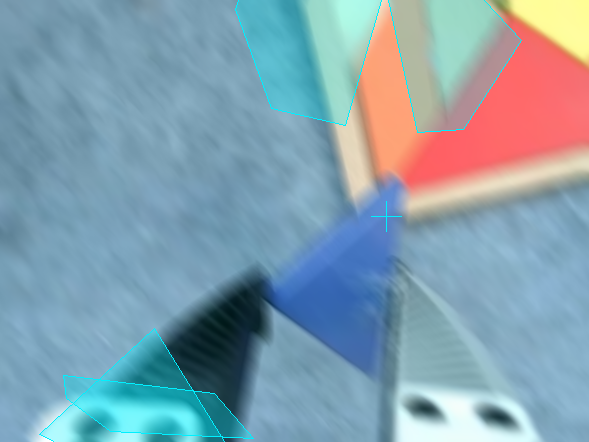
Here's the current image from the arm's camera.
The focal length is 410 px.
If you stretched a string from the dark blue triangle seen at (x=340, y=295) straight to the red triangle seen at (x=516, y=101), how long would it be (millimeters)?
89 millimeters
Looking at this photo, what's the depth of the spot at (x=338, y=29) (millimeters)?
143 millimeters
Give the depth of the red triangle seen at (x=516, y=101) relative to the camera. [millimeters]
141 millimeters
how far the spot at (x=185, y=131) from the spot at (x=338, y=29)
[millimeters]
68 millimeters
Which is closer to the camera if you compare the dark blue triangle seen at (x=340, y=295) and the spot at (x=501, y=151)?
the dark blue triangle seen at (x=340, y=295)
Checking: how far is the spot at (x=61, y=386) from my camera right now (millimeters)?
205 millimeters
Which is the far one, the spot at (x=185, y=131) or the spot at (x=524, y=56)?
the spot at (x=185, y=131)
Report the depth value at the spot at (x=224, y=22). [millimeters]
150 millimeters
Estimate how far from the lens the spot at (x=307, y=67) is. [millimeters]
153 millimeters
